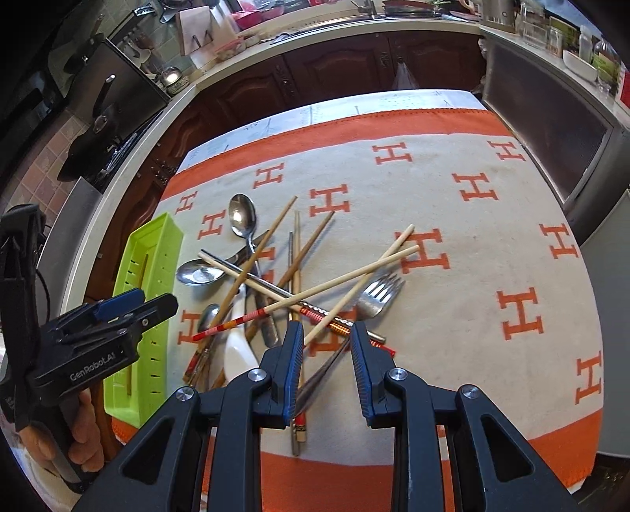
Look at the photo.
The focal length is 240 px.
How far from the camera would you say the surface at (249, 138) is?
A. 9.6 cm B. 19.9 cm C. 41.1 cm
C
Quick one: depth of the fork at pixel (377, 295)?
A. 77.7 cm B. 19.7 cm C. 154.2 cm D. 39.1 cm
B
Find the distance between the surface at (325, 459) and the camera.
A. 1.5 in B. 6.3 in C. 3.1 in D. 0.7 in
B
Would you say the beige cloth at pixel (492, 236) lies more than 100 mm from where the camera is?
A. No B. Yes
B
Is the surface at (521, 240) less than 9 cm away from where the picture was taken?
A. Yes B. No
B
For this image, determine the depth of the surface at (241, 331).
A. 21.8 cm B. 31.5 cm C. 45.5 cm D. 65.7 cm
A
